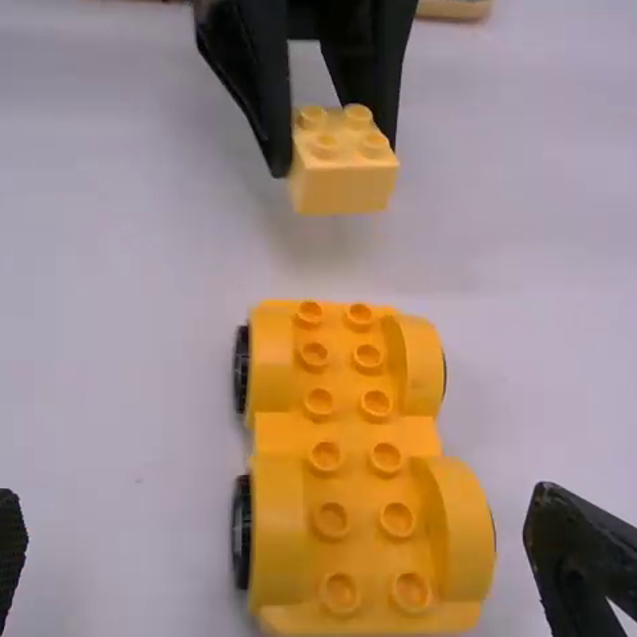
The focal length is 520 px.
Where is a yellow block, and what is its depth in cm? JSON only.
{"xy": [343, 173], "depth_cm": 16.8}
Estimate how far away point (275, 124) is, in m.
0.173
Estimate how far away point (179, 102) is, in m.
0.286
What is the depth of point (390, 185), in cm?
17.4
